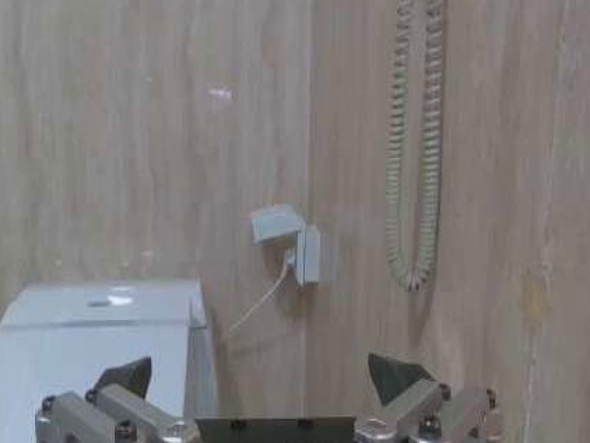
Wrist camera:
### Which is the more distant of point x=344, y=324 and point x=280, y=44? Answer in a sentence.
As for point x=344, y=324 and point x=280, y=44, the farther away is point x=280, y=44.

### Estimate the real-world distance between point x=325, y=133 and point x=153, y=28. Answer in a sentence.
The distance of point x=325, y=133 from point x=153, y=28 is about 46.4cm.

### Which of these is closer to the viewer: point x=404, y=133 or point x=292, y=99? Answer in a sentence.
Of the two, point x=404, y=133 and point x=292, y=99, the one nearest the camera is point x=404, y=133.

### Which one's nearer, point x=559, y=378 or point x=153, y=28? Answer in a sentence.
For point x=559, y=378 versus point x=153, y=28, closer to the camera is point x=559, y=378.

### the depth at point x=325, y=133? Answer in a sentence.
Measured from the camera, point x=325, y=133 is 103.5cm away.

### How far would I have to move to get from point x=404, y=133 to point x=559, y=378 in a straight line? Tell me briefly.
Straight-line distance, point x=404, y=133 to point x=559, y=378: 28.1cm.

